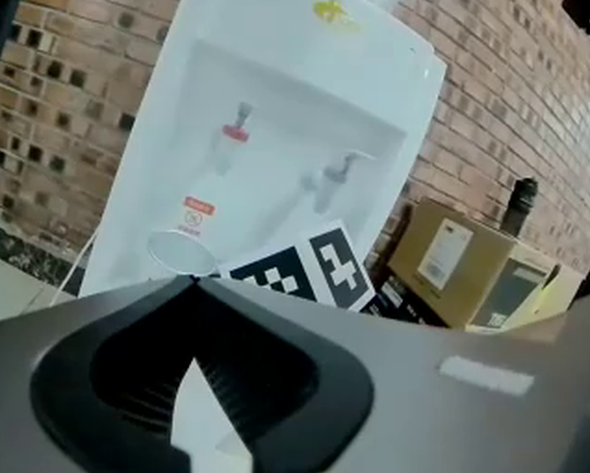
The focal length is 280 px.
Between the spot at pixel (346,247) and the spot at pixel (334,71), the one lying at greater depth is the spot at pixel (334,71).
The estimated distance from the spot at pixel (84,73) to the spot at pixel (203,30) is 0.508 meters.
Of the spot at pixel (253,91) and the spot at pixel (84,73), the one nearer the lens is the spot at pixel (253,91).
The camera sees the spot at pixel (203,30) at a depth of 0.191 meters.
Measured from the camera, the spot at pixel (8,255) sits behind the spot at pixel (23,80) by 0.186 meters.
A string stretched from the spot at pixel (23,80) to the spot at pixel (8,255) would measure 0.542 meters.
